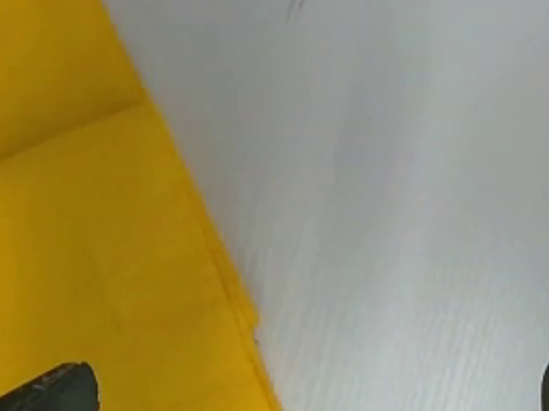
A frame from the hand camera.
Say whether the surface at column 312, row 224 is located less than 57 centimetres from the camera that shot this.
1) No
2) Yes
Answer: 2) Yes
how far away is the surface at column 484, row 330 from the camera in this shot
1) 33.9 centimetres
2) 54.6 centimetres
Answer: 1) 33.9 centimetres
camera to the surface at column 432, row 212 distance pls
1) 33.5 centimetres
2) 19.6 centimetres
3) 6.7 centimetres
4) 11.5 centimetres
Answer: 1) 33.5 centimetres
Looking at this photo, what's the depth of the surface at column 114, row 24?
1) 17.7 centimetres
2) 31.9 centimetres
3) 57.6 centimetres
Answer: 2) 31.9 centimetres
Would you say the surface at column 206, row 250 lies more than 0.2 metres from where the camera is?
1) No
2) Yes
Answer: 2) Yes
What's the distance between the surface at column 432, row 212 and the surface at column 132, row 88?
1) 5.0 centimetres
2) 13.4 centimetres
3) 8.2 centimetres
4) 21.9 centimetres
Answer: 2) 13.4 centimetres
